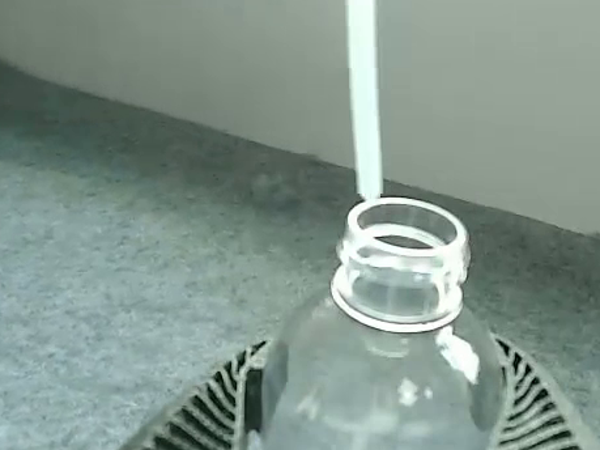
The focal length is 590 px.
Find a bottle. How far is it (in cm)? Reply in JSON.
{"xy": [382, 376], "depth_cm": 9.6}
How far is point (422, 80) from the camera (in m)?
0.458
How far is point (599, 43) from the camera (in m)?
0.396
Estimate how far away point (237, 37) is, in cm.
50.8
